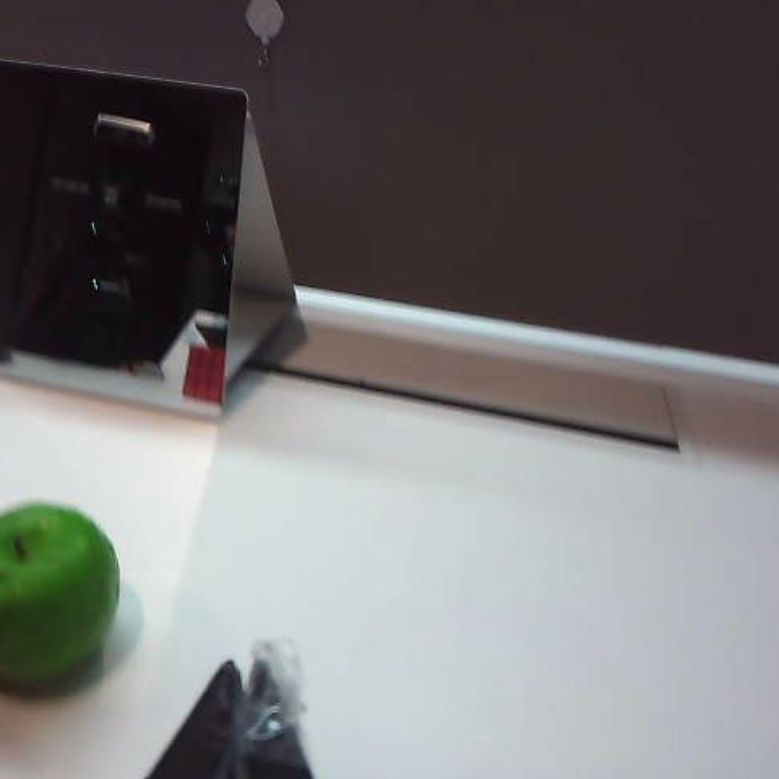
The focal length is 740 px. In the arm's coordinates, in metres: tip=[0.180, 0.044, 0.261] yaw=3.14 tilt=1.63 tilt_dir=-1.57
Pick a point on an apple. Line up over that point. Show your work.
Apple: pixel (33, 591)
Going straight down, the gripper lands: below the image
Error right in the image ≈ -0.112 m
Error up in the image ≈ 0.180 m
Image right, in the arm's axes = (cos(yaw), sin(yaw)) = (cos(3.14), sin(3.14)) = (-1.000, 0.002)
Image up, in the arm's axes = (-sin(yaw), cos(yaw)) = (-0.002, -1.000)
Move = error right × image right + error up × image up = -0.112 × (-1.000, 0.002) + 0.180 × (-0.002, -1.000) = (0.112, -0.180) m
Target = tip + move = (0.180, 0.044) + (0.112, -0.180) = (0.292, -0.136) m
Length of the move = √(0.112² + (-0.180)²) = 0.212 m
Lined up before the move (within 0.02 m)? 0.212 ≥ 0.02, so no
